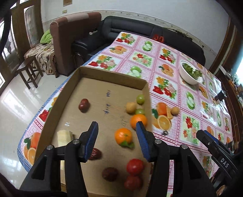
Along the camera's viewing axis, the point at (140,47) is 42.1cm out.
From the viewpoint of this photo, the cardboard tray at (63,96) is 20.0cm away.
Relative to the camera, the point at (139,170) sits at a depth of 12.6cm.
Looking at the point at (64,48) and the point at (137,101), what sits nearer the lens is the point at (137,101).
